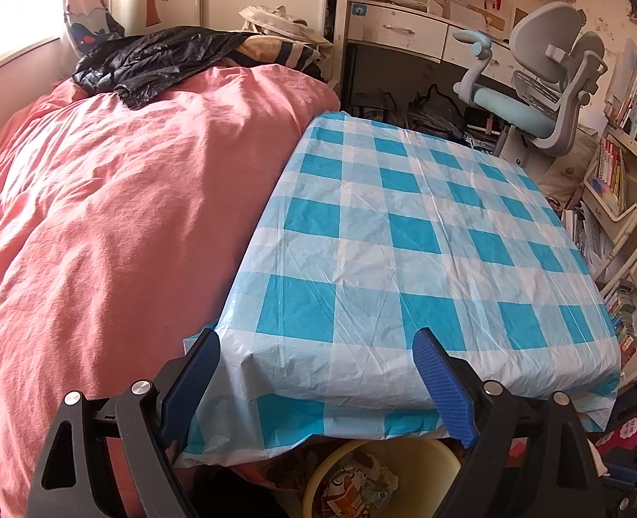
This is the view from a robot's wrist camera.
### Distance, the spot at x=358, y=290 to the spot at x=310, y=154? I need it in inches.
My estimate is 9.5 in.

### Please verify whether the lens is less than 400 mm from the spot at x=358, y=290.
Yes

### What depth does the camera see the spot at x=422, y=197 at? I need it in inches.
Approximately 13.3 in.

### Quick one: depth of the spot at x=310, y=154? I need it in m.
Its depth is about 0.377 m.

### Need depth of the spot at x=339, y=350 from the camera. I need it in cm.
Its depth is about 18.3 cm.

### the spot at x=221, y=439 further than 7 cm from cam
Yes

